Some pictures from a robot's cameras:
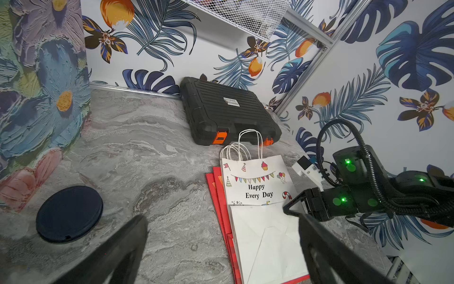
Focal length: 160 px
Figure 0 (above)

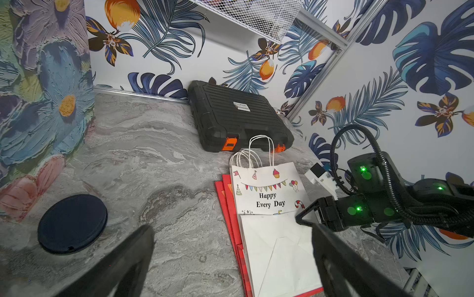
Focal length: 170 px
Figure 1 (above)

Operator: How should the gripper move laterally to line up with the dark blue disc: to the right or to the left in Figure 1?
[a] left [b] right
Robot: a
